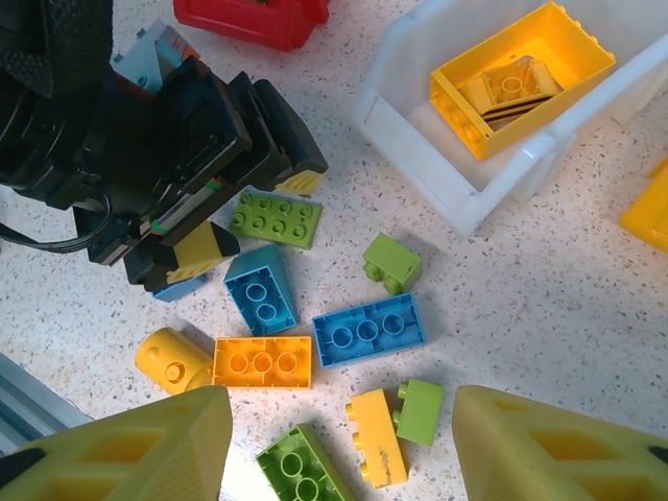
(1) In this image, is the white bin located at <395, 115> less than 3 inches from the tips of the fingers? Answer yes or no.
Solution: no
(2) In this image, is the blue brick located at <353, 334> less than 3 inches from the tips of the fingers? Answer yes or no.
Solution: no
